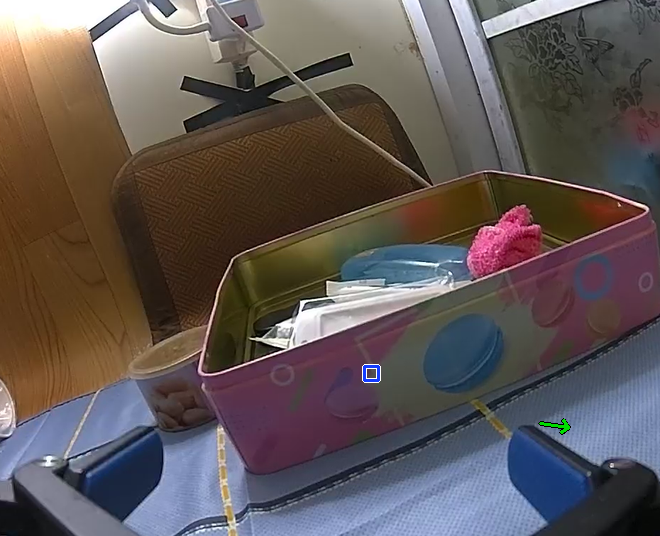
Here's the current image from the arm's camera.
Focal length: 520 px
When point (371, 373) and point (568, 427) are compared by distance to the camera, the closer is point (568, 427).
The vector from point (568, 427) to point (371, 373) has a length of 0.10 m.
